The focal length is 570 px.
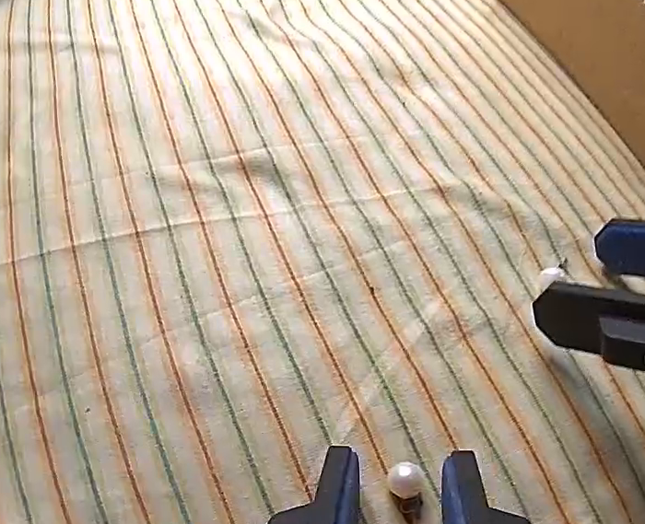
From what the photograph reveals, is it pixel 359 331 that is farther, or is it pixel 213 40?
pixel 213 40

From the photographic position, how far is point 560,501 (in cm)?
12.5

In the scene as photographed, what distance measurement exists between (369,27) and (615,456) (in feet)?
0.632

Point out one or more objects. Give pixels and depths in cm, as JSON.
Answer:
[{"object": "cardboard box", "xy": [625, 46], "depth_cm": 19.0}]

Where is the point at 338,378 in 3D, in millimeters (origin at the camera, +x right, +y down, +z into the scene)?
(4, 29, 138)

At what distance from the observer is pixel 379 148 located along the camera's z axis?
0.186 metres

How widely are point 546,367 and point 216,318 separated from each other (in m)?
0.091

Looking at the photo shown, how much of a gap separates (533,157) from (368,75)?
6.9cm

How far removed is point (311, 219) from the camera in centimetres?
16.5

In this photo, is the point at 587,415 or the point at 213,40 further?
the point at 213,40

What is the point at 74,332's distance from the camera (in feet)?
0.448

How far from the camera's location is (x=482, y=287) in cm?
16.0

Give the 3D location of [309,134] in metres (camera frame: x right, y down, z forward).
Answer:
(-0.005, -0.042, 0.185)

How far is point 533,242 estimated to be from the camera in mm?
172

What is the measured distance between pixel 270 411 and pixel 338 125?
0.102m

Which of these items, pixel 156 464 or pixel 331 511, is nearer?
pixel 331 511

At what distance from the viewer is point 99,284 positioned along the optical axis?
0.477 ft

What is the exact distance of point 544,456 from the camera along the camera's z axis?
132mm
